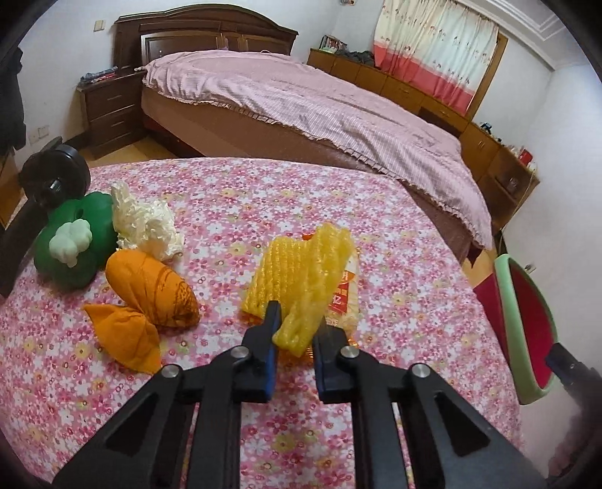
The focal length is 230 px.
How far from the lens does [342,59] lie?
88.57 inches

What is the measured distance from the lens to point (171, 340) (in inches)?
4.49

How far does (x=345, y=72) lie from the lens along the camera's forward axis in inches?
91.62

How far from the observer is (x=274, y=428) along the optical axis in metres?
0.10

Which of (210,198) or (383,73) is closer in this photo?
(210,198)

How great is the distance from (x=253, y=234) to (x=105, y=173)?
0.657 ft

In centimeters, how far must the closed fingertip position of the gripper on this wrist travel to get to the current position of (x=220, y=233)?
8.9

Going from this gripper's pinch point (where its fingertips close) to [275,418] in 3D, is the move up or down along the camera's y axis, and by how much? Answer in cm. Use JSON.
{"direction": "down", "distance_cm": 5.9}

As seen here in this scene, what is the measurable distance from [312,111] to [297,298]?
0.81 m

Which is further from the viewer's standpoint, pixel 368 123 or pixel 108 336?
pixel 368 123

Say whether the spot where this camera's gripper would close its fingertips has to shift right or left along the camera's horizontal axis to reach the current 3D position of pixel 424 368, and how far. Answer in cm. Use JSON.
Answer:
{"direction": "right", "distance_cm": 4.6}

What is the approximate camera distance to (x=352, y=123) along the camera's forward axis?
26.58 inches

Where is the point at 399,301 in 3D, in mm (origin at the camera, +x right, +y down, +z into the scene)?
(85, 45, 178)

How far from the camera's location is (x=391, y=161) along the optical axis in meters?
0.62

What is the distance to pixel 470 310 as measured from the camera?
0.611ft

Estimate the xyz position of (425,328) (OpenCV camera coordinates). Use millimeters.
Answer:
(107, 67, 166)

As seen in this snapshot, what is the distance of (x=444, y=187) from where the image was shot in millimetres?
571

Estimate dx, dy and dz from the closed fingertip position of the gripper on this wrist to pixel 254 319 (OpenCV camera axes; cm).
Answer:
(-2.7, 1.0, 0.9)

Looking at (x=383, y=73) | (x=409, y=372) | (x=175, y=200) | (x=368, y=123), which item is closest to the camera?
(x=409, y=372)

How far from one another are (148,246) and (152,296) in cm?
2.9

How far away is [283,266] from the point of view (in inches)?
5.15

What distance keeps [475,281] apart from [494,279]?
1.32m

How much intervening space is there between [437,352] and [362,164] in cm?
58.9

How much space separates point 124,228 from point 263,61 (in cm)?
197.6

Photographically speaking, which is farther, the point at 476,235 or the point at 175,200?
the point at 476,235

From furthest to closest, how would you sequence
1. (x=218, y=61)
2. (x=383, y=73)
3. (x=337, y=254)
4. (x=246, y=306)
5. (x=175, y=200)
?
(x=383, y=73) > (x=218, y=61) > (x=175, y=200) > (x=246, y=306) > (x=337, y=254)

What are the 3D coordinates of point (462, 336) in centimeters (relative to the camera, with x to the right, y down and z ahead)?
(15.6, 8.3, 16.6)
